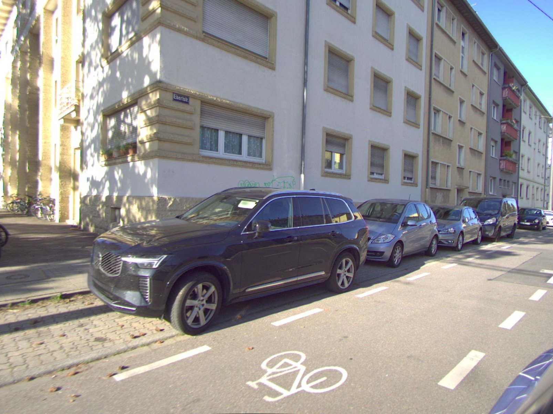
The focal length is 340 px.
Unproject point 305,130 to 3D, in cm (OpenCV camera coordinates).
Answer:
(98, -257, 1203)

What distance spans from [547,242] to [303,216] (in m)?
14.2

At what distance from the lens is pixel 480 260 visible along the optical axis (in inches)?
380

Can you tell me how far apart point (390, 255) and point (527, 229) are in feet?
59.6

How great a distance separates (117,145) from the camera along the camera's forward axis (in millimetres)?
9692

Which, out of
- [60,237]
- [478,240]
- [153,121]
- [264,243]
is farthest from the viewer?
[478,240]

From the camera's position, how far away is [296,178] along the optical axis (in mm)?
12041

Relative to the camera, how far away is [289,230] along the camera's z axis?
4.93 metres

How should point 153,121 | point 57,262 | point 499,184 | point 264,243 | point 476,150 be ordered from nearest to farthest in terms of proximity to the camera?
1. point 264,243
2. point 57,262
3. point 153,121
4. point 476,150
5. point 499,184

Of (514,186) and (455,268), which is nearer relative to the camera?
(455,268)

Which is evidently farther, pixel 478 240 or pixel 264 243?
pixel 478 240

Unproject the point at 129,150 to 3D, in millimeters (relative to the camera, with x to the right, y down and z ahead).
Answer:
(-4081, -1501, 9258)

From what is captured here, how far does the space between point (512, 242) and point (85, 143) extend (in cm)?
1705

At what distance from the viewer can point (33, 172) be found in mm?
19841

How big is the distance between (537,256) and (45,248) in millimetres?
13162

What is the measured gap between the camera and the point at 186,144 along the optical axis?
8807 mm

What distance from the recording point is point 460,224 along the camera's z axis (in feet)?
38.4

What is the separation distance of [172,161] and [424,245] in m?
7.21

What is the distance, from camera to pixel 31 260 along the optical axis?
20.9 ft

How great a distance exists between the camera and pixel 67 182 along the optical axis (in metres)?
14.8

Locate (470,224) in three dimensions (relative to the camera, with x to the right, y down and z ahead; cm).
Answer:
(663, 56, 1223)

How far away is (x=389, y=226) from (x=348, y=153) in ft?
21.1

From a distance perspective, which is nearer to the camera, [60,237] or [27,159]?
[60,237]
